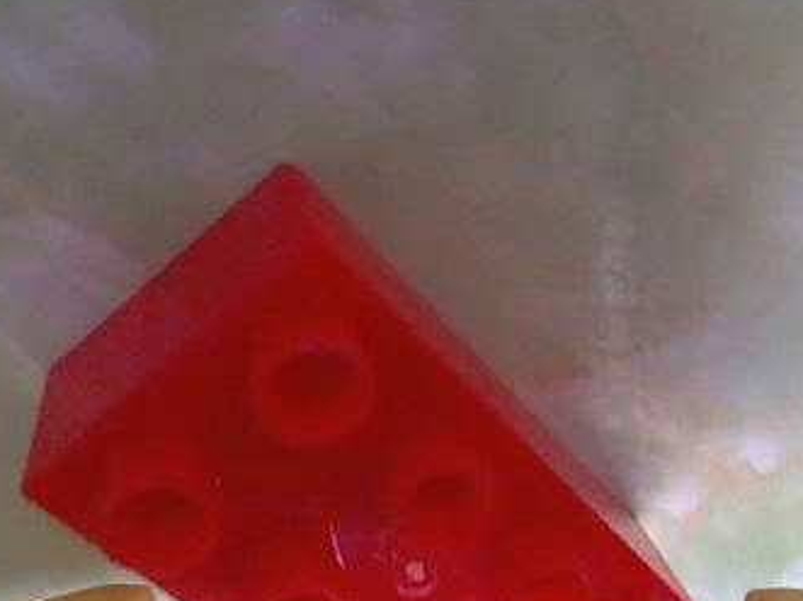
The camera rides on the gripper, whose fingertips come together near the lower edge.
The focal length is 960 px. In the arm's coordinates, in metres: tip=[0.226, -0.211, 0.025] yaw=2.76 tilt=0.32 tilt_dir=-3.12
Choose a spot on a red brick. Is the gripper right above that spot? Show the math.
Red brick: at (352, 485)
Where the gripper would land: (447, 575)
Error right in the picture ≈ -0.010 m
Error up in the picture ≈ 0.017 m
Picture right, in the arm's axes = (cos(yaw), sin(yaw)) = (cos(2.76), sin(2.76)) = (-0.928, 0.372)
Picture up, in the arm's axes = (-sin(yaw), cos(yaw)) = (-0.372, -0.928)
Move = error right * picture right + error up * picture up = -0.010 * (-0.928, 0.372) + 0.017 * (-0.372, -0.928) = (0.003, -0.019) m
Goal = tip + move = (0.226, -0.211) + (0.003, -0.019) = (0.229, -0.230) m
Distance to move = sqrt(0.003^2 + (-0.019)^2) = 0.019 m
Lined up (within 0.02 m)? 0.019 < 0.02, so yes
